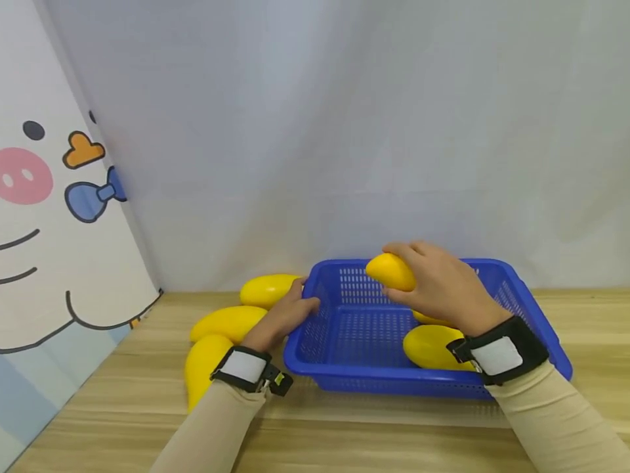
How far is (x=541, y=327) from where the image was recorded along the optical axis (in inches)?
16.84

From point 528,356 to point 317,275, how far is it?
0.352 meters

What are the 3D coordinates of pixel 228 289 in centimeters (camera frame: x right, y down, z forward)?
(-19.8, 13.5, 78.4)

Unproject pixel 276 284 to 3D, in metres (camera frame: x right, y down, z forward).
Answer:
(-0.079, 0.110, 0.697)

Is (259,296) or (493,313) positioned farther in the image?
(259,296)

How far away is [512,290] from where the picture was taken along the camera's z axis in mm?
511

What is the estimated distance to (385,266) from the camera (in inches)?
17.67

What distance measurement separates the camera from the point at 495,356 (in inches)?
12.74

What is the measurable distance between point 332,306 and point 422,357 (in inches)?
8.43

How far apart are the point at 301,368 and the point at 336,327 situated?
192 mm

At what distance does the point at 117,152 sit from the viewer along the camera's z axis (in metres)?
0.646

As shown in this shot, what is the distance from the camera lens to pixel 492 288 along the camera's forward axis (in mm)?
565

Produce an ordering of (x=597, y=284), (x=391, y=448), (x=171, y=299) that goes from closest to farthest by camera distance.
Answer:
(x=391, y=448) < (x=597, y=284) < (x=171, y=299)

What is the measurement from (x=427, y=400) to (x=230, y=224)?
50.2cm

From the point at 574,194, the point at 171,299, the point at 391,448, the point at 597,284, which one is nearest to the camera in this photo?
the point at 391,448

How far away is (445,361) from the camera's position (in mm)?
443

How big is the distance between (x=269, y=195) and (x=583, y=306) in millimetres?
621

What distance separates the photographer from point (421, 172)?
59.1 centimetres

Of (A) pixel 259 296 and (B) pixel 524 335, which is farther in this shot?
(A) pixel 259 296

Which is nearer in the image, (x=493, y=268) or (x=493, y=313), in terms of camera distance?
(x=493, y=313)

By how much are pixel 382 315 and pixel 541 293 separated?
0.315 metres

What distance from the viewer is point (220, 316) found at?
60.7cm

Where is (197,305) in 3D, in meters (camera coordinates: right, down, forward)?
(-0.258, 0.168, 0.751)
